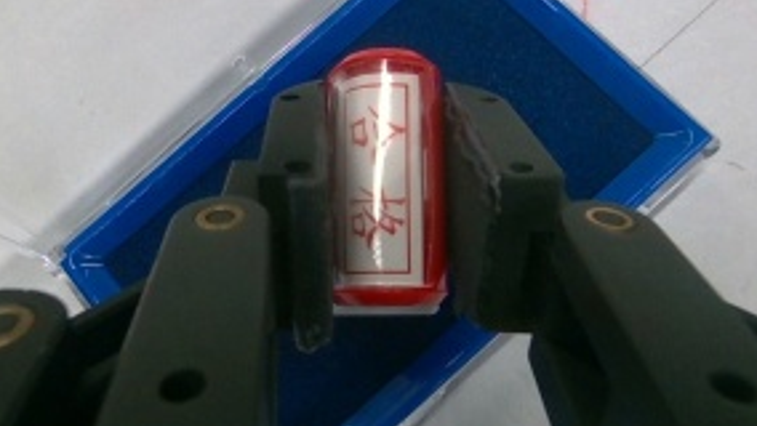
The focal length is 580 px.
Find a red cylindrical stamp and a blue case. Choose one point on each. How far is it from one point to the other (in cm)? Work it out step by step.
Red cylindrical stamp: pixel (385, 83), depth: about 10.6 cm
Blue case: pixel (454, 6), depth: about 14.2 cm
Gap across the image: about 3.2 cm
Depth gap = 14.2 - 10.6 = 3.6 cm
Straight-line distance = sqrt(gap across the image^2 + depth gap^2) = sqrt(3.2^2 + 3.6^2) = 4.8 cm
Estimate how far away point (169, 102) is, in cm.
16.2
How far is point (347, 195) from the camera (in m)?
0.104
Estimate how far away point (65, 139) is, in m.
0.165
